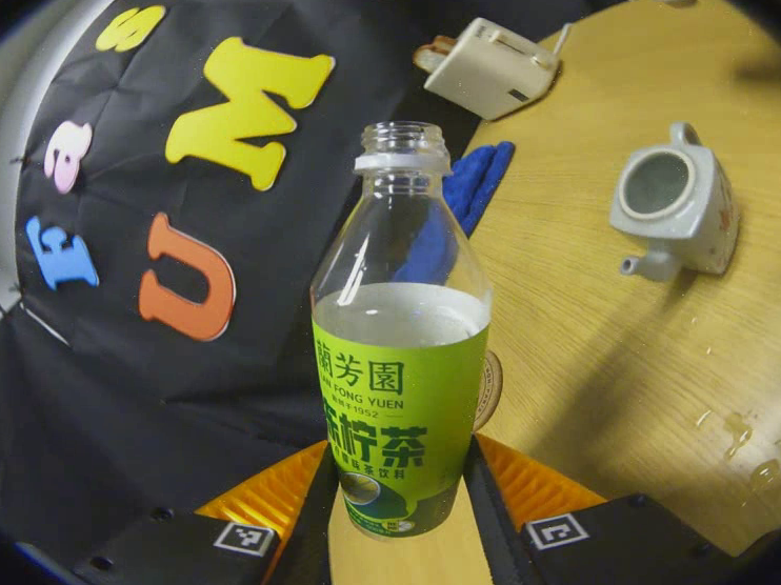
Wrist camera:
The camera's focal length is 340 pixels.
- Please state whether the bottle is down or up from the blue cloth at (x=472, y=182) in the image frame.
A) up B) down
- B
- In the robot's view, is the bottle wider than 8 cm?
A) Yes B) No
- B
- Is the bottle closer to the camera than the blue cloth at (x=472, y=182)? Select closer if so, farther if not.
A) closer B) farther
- A
